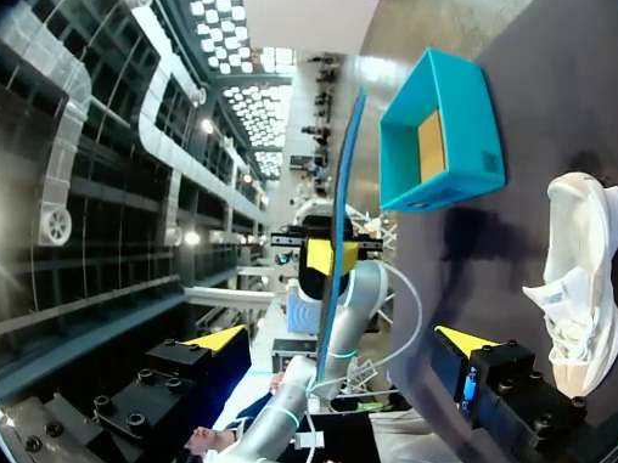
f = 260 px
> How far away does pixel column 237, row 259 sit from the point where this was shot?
28.3 ft
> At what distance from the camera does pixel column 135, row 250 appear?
17.1 ft
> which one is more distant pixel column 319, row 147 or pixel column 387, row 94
Pixel column 319, row 147
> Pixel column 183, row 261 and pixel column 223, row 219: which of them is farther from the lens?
Pixel column 223, row 219
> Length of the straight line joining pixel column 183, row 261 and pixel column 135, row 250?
6.3 ft
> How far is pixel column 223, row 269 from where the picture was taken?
27.8 ft
